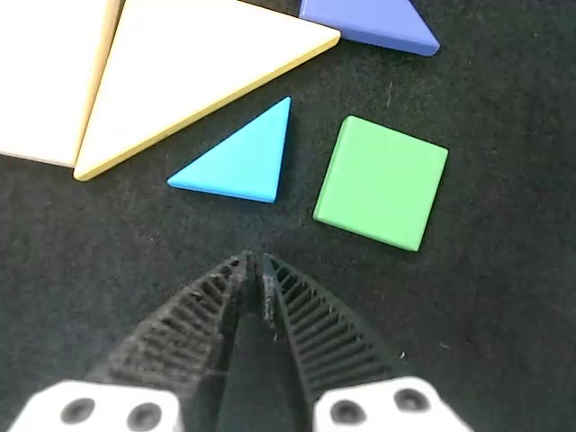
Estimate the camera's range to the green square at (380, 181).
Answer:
I'd say 130 mm.
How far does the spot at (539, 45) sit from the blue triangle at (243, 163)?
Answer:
That's roughly 116 mm.
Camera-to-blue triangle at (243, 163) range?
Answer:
Its depth is about 128 mm.
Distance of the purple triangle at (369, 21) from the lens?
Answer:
136 mm.
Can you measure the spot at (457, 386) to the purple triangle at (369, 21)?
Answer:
Close to 124 mm.
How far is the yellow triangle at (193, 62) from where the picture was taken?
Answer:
Depth: 132 mm.
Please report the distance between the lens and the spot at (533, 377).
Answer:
Roughly 138 mm from the viewpoint.
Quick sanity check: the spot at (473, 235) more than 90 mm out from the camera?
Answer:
Yes
